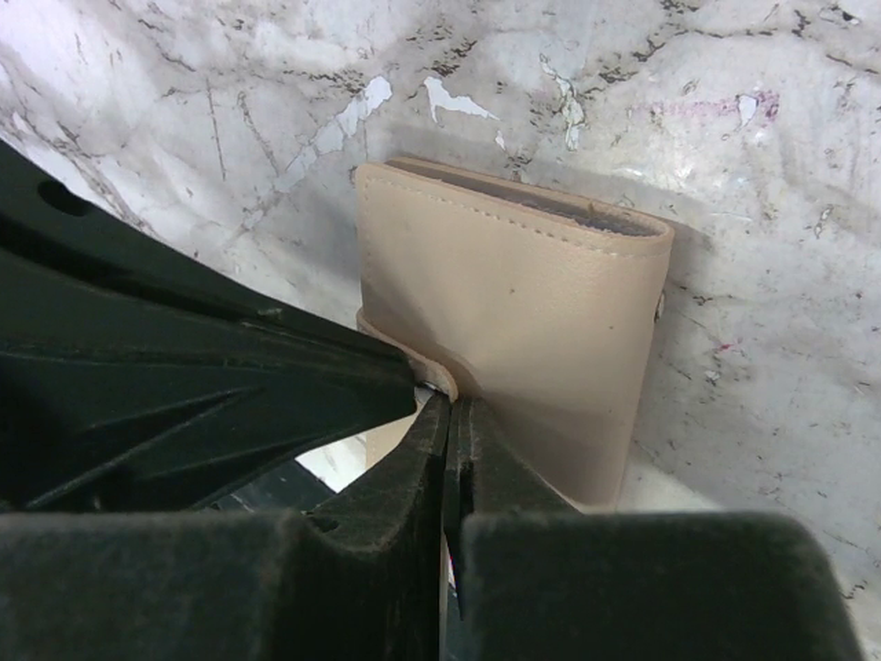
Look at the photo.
* **fingertip distance (the wallet at <515, 269>):** 1.7 inches
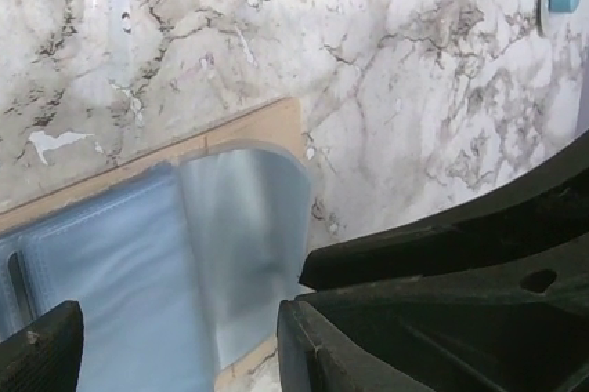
* **fingertip distance (the tan tray at <270, 124>):** 4.5 inches
